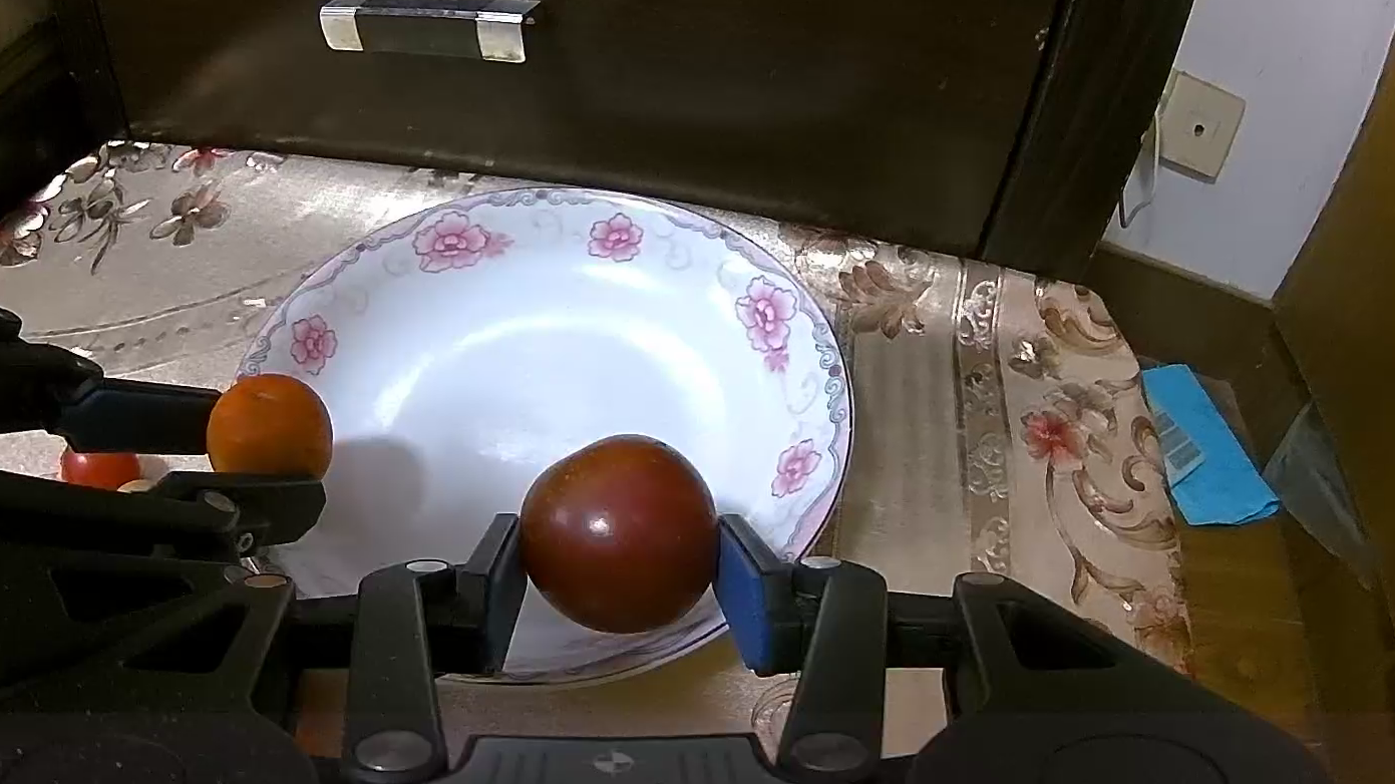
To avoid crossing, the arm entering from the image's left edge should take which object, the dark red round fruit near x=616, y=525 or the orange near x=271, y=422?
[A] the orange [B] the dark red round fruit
[A] the orange
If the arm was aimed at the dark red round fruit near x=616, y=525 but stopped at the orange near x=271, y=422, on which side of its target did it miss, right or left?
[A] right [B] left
[B] left
